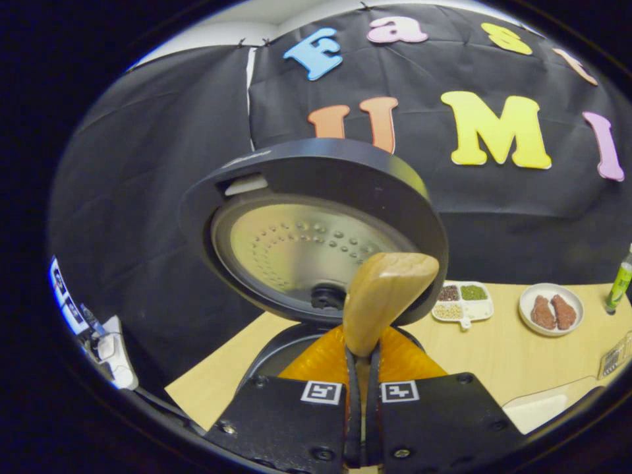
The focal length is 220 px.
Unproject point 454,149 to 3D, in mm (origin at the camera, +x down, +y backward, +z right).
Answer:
(-309, -480, 398)

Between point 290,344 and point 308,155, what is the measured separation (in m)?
0.250

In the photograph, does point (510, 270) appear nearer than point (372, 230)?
No

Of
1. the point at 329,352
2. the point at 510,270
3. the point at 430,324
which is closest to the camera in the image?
the point at 329,352

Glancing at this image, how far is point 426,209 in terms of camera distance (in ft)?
0.288

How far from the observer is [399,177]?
84 mm

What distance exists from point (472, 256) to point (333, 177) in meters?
0.677

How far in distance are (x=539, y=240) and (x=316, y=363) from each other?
760mm

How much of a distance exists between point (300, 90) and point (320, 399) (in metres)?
0.925

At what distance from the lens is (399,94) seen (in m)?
0.493

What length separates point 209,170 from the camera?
0.760 meters

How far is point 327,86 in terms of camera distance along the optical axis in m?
0.585

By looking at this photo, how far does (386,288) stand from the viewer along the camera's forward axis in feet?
0.264

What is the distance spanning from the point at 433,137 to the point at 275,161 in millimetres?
627

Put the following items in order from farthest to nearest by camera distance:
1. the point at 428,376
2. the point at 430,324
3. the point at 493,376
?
the point at 430,324
the point at 493,376
the point at 428,376

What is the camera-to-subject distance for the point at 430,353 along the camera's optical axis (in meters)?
0.321

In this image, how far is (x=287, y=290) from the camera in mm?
218

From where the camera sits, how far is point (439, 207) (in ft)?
1.853

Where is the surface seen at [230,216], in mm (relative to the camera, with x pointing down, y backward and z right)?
(-16, -143, -62)

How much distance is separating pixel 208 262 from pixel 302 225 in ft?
0.340

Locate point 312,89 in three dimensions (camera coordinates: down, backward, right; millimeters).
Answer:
(-628, -616, -51)

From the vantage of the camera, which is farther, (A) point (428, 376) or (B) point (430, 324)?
(B) point (430, 324)

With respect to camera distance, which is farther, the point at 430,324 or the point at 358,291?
the point at 430,324
